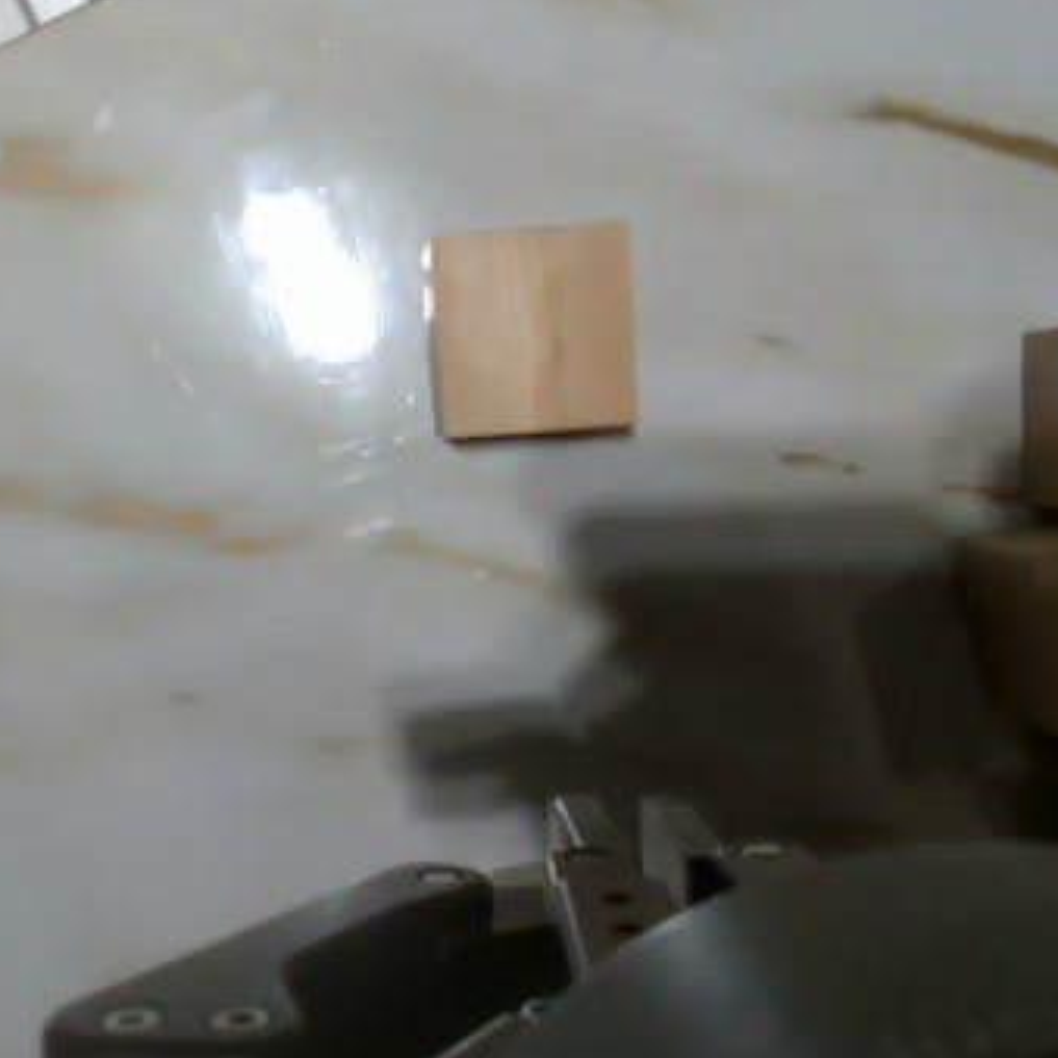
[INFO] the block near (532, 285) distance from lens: 34.3 cm.
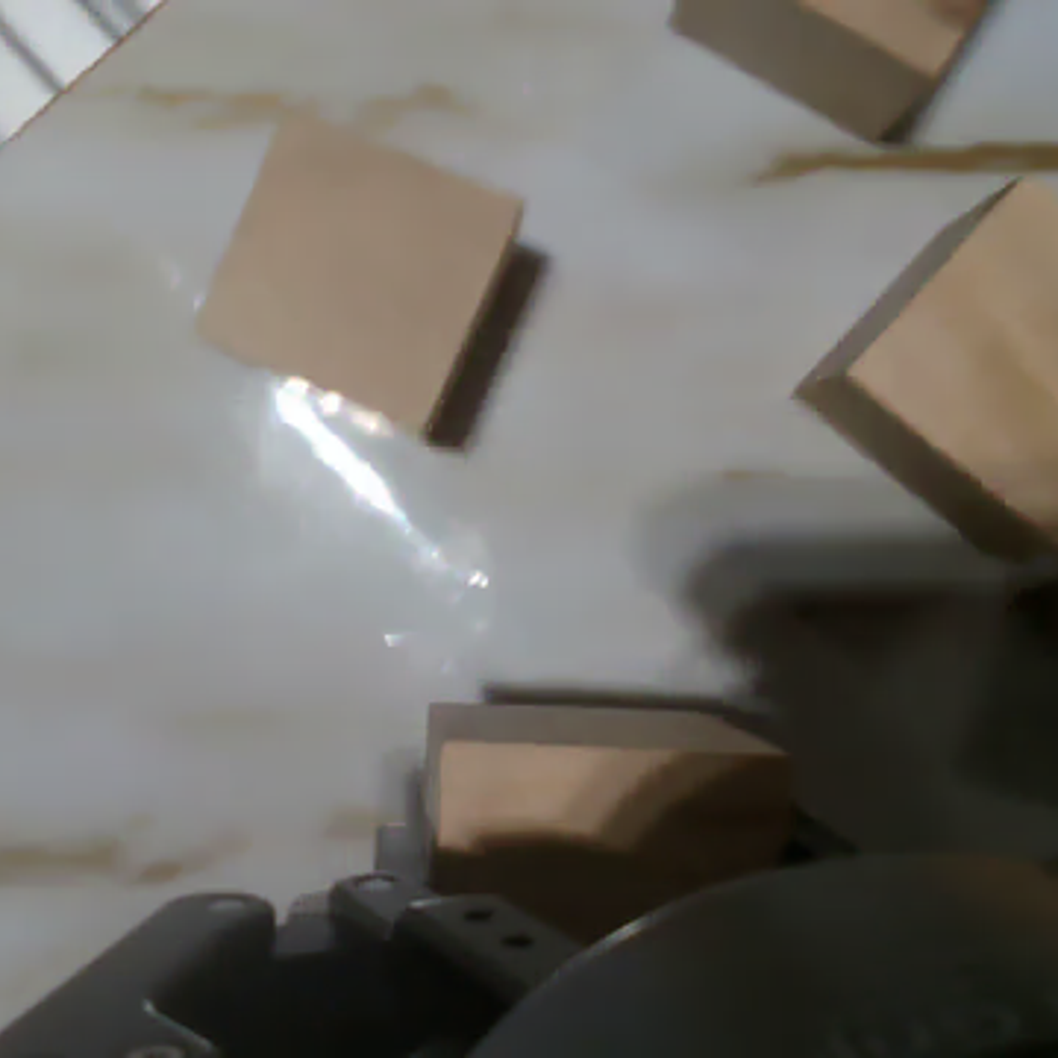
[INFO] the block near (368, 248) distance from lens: 24.6 cm.
